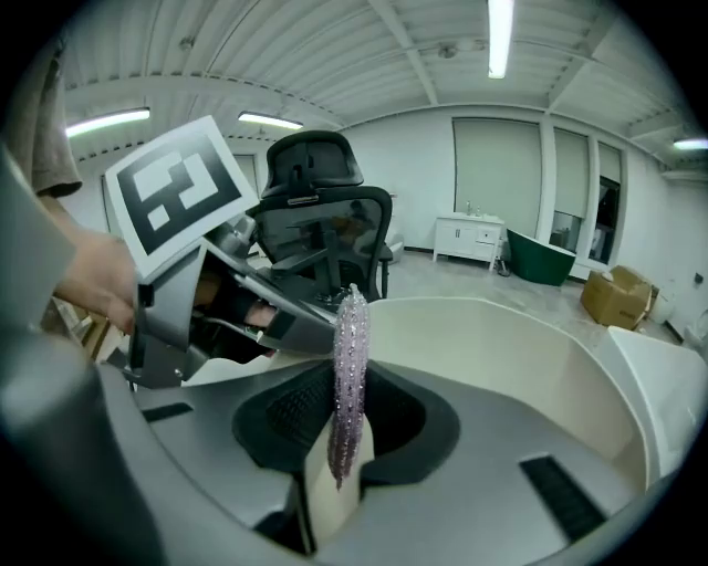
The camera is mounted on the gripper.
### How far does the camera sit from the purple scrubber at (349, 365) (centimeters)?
Roughly 8.8 centimeters

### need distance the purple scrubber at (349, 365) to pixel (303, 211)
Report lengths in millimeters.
Roughly 493 millimeters

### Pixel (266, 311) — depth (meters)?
Roughly 0.095 meters

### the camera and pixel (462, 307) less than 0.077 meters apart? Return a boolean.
False

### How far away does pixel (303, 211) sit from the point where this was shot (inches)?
Roughly 19.0 inches

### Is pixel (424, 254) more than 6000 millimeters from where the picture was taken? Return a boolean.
False

